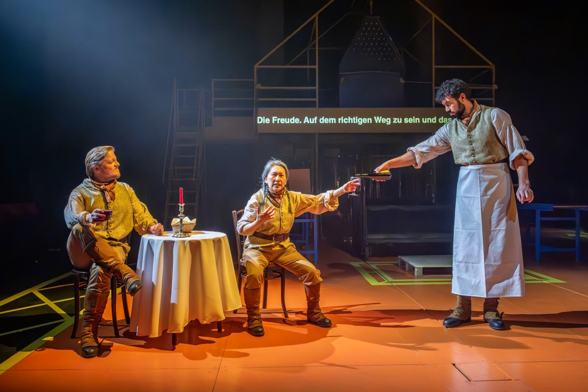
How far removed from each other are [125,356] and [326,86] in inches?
352

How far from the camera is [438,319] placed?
11.1 feet

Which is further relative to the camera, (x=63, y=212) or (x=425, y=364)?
(x=63, y=212)

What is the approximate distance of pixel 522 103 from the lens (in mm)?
8859

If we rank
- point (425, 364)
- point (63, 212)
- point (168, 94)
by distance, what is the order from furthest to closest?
point (168, 94) > point (63, 212) > point (425, 364)

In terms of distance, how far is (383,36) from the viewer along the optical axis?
9.34 metres

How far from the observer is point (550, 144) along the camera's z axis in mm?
8875

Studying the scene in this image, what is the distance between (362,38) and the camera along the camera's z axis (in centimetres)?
931

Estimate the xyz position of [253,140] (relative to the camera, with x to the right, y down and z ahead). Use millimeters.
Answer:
(-845, -1153, 9320)

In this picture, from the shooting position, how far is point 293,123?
25.4 feet

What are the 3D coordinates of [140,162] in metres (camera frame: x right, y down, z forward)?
(-2.76, -0.60, 8.02)

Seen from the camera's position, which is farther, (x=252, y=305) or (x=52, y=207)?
(x=52, y=207)

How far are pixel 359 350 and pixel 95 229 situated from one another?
184 centimetres

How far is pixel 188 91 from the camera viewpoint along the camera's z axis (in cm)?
1009

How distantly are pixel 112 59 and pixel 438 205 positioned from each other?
5672mm

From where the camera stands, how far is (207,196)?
9828 millimetres

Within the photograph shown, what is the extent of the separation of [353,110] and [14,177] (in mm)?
5293

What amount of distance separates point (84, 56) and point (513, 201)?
20.5 ft

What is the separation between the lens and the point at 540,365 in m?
2.45

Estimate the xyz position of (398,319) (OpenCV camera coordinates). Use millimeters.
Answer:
(797, 941, 3418)

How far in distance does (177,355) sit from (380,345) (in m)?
1.24

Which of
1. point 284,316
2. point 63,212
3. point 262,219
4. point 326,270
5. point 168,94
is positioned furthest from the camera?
point 168,94

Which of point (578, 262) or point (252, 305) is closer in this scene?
point (252, 305)
